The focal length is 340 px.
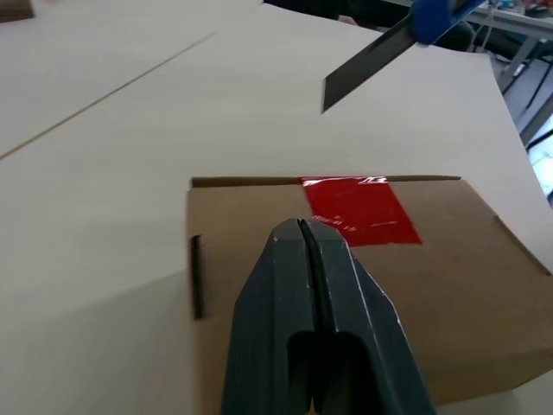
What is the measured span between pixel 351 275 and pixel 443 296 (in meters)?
0.07

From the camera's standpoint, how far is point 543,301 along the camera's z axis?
0.13 meters

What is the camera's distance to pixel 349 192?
0.16 m

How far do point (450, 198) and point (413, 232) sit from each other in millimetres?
40

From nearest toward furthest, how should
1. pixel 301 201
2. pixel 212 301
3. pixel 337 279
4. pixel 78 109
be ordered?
pixel 337 279 < pixel 212 301 < pixel 301 201 < pixel 78 109

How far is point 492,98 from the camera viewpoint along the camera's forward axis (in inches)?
17.48

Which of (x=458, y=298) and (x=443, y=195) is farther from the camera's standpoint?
(x=443, y=195)

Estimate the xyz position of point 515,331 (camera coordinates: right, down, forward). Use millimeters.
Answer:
(83, 43, 116)

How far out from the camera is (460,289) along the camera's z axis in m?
0.13

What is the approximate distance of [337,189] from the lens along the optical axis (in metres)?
0.16

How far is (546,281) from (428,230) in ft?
0.16

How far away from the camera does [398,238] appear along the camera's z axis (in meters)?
0.14

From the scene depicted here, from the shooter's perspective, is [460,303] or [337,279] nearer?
[337,279]

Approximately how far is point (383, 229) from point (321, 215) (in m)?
0.03

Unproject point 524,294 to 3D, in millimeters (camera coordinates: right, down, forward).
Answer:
(96, 33, 130)

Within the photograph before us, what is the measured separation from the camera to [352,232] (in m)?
0.14

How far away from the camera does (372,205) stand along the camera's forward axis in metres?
0.16

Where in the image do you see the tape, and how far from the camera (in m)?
(363, 208), 0.155 m
